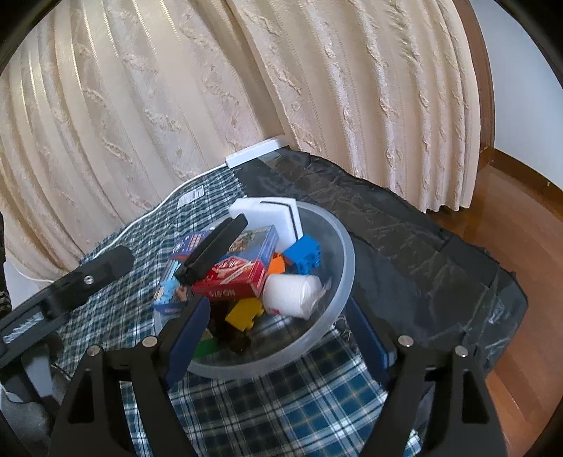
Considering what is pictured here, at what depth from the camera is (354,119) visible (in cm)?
51.5

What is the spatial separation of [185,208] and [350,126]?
0.490 meters

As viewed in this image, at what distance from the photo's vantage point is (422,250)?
0.190m

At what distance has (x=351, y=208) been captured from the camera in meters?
0.278

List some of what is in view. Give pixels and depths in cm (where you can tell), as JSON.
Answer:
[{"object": "white box", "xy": [267, 217], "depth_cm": 22.2}, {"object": "red card box", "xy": [232, 281], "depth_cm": 16.1}, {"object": "clear plastic bowl", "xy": [347, 260]}, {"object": "black comb", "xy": [215, 249], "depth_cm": 19.5}, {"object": "white cup", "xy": [292, 295], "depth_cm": 16.8}, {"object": "wooden floor", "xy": [521, 267]}]

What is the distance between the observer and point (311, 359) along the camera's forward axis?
151 mm

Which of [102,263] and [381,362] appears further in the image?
[102,263]

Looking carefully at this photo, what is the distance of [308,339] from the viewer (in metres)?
0.138

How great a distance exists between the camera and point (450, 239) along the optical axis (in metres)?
0.180

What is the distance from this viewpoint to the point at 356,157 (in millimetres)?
590

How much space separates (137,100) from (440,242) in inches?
26.48

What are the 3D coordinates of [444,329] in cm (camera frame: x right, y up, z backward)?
(13.4, -7.2, -12.3)

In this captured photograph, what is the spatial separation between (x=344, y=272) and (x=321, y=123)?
0.538 m

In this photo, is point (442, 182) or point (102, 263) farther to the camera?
point (442, 182)

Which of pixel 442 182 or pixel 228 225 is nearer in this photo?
pixel 228 225

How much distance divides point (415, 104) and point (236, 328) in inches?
35.85

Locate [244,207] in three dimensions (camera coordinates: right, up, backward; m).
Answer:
(-0.038, 0.037, -0.245)

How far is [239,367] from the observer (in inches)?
5.27
